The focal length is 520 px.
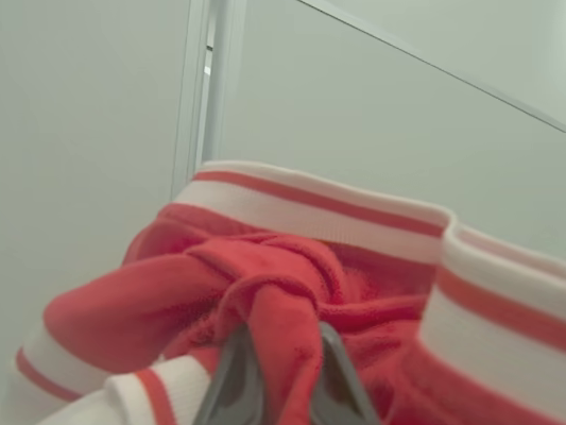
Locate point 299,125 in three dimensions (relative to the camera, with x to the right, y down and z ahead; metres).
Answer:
(0.026, -0.121, 0.762)

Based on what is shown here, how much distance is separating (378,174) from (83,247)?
1.504 ft

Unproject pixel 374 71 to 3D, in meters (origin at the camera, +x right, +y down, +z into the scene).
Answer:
(0.146, -0.220, 0.850)

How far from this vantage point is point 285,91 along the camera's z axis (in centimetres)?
75.5

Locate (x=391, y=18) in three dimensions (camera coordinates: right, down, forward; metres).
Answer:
(0.178, -0.314, 0.880)

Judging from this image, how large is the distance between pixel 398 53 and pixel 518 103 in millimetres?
324

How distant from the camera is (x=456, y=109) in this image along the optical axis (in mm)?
945

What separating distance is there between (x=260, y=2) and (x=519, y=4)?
62.2 cm

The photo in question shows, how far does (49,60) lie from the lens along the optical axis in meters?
0.59

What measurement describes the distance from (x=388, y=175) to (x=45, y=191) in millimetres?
507

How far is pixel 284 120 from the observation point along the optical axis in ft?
2.46

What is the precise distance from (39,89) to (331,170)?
0.40 m

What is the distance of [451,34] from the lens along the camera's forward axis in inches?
37.77

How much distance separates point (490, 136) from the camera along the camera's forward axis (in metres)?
0.99

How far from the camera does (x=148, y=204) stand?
2.066 feet

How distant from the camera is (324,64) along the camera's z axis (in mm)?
798

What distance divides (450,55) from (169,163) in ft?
1.88

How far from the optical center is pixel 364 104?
83.3 centimetres
